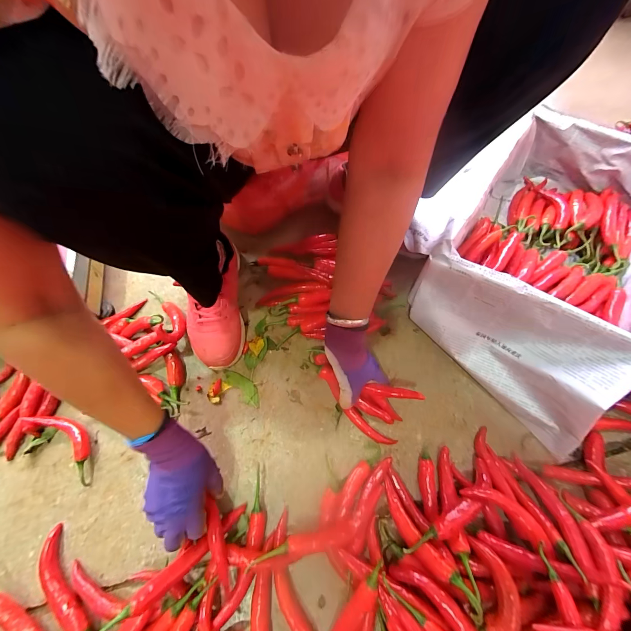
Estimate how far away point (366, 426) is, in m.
0.43
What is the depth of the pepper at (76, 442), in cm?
42.2
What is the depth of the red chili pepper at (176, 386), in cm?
46.1
